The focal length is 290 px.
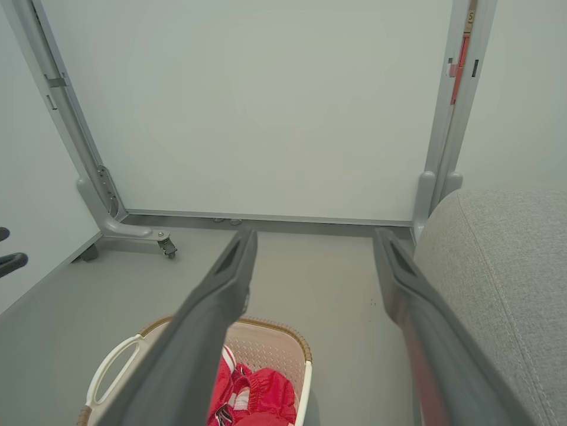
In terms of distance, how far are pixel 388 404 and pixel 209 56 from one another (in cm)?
82.5

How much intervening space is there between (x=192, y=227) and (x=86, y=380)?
533 millimetres

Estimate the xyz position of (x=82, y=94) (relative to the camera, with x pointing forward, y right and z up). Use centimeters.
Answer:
(82.7, -55.4, 32.8)

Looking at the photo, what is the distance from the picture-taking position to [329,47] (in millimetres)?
638

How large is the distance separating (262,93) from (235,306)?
2.344 ft

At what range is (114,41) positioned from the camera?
28.82 inches

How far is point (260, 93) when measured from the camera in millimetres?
724

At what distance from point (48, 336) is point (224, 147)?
2.066ft

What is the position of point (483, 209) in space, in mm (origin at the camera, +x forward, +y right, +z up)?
(389, 283, 4)

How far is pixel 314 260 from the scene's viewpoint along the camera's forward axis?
83.2 cm

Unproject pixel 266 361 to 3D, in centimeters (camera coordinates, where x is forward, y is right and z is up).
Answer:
(52.8, -3.0, -26.8)

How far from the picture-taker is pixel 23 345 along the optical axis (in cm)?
69.6

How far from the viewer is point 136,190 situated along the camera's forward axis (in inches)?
38.29

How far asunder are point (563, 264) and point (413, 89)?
50.0cm

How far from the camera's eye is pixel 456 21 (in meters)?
0.56

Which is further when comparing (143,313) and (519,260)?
(143,313)

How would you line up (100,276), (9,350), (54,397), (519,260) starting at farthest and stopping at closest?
(100,276), (9,350), (54,397), (519,260)

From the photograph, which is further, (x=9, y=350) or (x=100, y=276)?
(x=100, y=276)

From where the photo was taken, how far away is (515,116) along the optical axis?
2.019ft

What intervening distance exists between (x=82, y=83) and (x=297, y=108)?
0.59m

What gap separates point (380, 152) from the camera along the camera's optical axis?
2.407 ft

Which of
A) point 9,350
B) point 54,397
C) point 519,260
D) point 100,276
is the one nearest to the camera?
point 519,260
